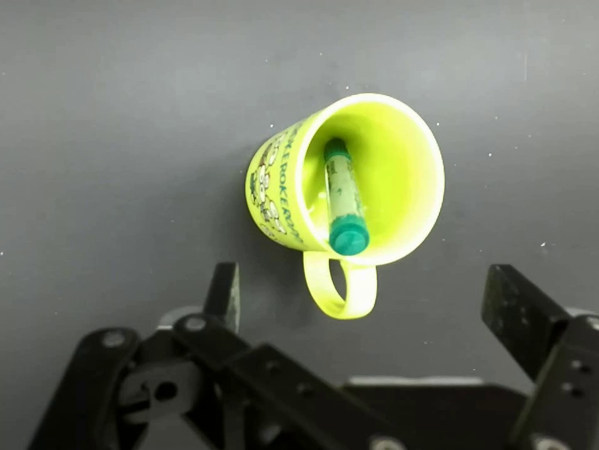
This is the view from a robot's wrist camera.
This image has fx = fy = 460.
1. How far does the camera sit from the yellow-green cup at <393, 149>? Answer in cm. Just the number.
26.7
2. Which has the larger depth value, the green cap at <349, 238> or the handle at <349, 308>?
handle
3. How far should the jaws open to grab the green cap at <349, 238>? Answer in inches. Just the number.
0.7
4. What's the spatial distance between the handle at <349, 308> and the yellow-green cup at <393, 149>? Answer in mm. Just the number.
96
